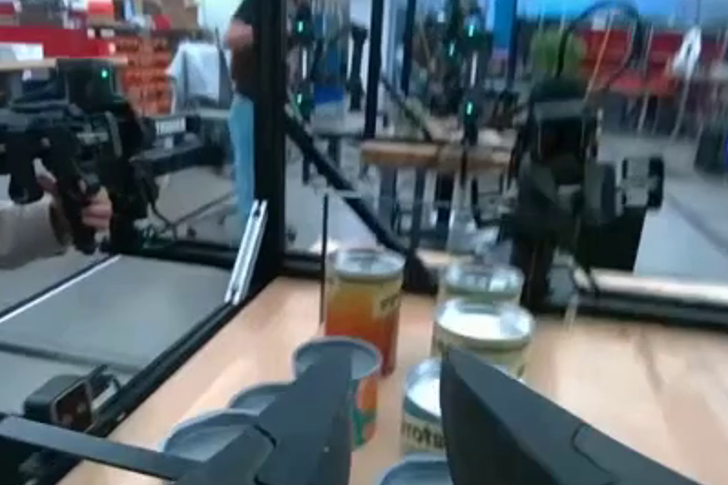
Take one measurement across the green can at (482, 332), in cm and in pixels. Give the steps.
Real span ≈ 6.2 cm
Edge pixels: (434, 322), (528, 343)
Apparent span = √((528 − 434)² + (343 − 322)²) = 96 px
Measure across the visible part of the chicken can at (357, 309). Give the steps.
Real span ≈ 6.1 cm
Edge pixels: (326, 306), (398, 313)
Apparent span = √((398 − 326)² + (313 − 306)²) = 72 px
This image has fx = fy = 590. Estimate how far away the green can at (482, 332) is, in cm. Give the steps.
Depth = focal length × real span ÷ apparent span = 590 × 6.2 ÷ 96 = 38.1 cm
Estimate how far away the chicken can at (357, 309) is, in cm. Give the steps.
Depth = focal length × real span ÷ apparent span = 590 × 6.1 ÷ 72 = 50.0 cm
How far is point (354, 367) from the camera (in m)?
0.425
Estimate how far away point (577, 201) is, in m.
0.574
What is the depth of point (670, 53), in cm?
446.6
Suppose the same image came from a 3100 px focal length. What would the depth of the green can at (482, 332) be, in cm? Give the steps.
Depth = focal length × real span ÷ apparent span = 3100 × 6.2 ÷ 96 = 200.2 cm
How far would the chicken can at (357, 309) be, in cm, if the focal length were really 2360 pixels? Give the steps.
Depth = focal length × real span ÷ apparent span = 2360 × 6.1 ÷ 72 = 199.9 cm
